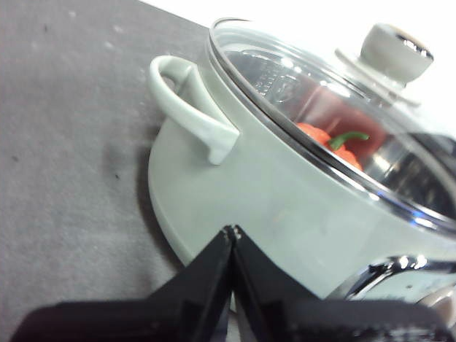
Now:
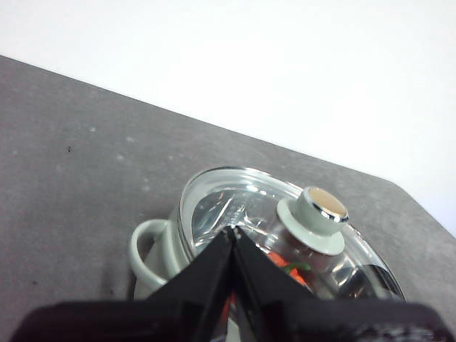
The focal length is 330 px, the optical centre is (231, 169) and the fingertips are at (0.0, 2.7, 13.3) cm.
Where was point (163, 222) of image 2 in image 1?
[185, 62]
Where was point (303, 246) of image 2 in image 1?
[372, 93]
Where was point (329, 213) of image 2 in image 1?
[416, 44]
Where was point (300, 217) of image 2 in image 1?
[372, 58]
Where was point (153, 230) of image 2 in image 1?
[174, 72]
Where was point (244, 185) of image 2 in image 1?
[278, 57]
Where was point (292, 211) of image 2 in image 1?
[356, 57]
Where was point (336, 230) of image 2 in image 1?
[420, 72]
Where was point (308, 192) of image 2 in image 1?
[383, 26]
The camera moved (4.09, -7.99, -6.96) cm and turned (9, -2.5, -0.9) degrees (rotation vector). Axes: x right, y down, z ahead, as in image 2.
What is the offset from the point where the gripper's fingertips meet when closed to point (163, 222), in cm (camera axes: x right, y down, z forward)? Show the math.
Same point in image 1: (185, 62)
Lens distortion: small
Corrected for the turn = (185, 62) rotated by (-9, 2.5, 0.9) degrees = (202, 117)
Shift in y = 117 - 222 = -105 px
Pixels from centre = 117 - 169 = -52 px
Depth = (focal length · move down - pixels from centre · move ahead) / shift = (330 · (-7.99) - (-52) · (-6.96)) / (-105) = (-2636.7 - 361.92) / (-105) = -2998.62 / (-105) = 28.6 cm
Right of the camera = (x - centre x) · depth / focal length = (163 - 231) · 28.6 / 330 = -5.9 cm
Down from the camera = (y - centre y) · depth / focal length = (222 - 169) · 28.6 / 330 = 4.6 cm
Offset = (right, down, depth) - fingertips = (-5.9, 4.6, 28.6) - (0.0, 2.7, 13.3) = (-5.9, 1.9, 15.3) cm
Is that point where the fingertips would close? no
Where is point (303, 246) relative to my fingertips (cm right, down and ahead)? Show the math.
Same point in image 1: (372, 93)
Lens distortion: small
Corrected for the turn = (372, 93) rotated by (-9, 2.5, 0.9) degrees = (387, 147)
Shift in y = 147 - 246 = -99 px
Pixels from centre = 147 - 169 = -22 px
Depth = (focal length · move down - pixels from centre · move ahead) / shift = (330 · (-7.99) - (-22) · (-6.96)) / (-99) = (-2636.7 - 153.12) / (-99) = -2789.82 / (-99) = 28.2 cm
Right of the camera = (x - centre x) · depth / focal length = (303 - 231) · 28.2 / 330 = 6.2 cm
Down from the camera = (y - centre y) · depth / focal length = (246 - 169) · 28.2 / 330 = 6.6 cm
Offset = (right, down, depth) - fingertips = (6.2, 6.6, 28.2) - (0.0, 2.7, 13.3) = (6.2, 3.9, 14.9) cm
Is that point where the fingertips would close? no
